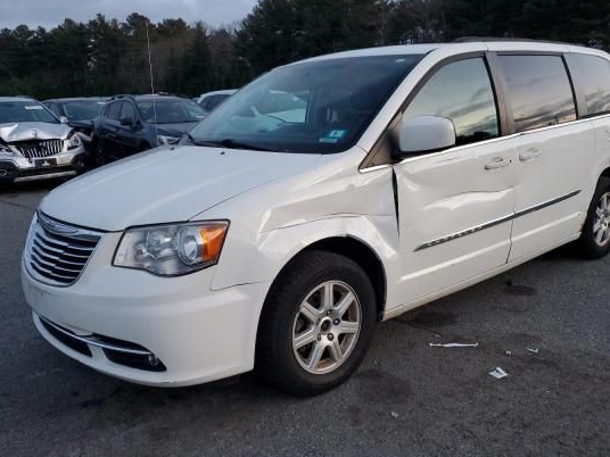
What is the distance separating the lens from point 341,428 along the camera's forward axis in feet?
9.35

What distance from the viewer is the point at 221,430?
288 centimetres

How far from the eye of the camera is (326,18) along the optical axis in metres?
42.4

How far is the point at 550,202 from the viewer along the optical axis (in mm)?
4337

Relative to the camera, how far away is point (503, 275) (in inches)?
195

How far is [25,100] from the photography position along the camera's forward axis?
38.9 ft

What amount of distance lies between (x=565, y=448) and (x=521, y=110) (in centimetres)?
228

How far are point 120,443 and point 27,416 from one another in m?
0.59

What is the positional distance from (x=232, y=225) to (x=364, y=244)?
780 mm

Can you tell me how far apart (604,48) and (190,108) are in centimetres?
2999

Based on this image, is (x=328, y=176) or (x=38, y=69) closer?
(x=328, y=176)

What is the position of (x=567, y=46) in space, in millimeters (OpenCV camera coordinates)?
(2105, -1465, 4896)

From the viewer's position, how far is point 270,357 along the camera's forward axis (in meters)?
2.86

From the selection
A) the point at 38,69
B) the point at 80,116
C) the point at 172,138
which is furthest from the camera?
the point at 38,69

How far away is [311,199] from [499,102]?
5.56ft

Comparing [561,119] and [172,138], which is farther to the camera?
[172,138]

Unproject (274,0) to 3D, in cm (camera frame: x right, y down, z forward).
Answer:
(-226, -1715, 4653)

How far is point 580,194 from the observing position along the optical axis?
4.68 metres

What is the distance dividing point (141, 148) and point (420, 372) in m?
8.37

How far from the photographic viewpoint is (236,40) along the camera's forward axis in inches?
1988

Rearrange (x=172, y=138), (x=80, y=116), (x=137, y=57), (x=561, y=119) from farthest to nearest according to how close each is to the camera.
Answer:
(x=137, y=57) > (x=80, y=116) > (x=172, y=138) > (x=561, y=119)

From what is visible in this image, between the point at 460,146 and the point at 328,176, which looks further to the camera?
the point at 460,146

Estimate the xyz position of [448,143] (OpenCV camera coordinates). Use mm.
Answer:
(756, -445, 3220)
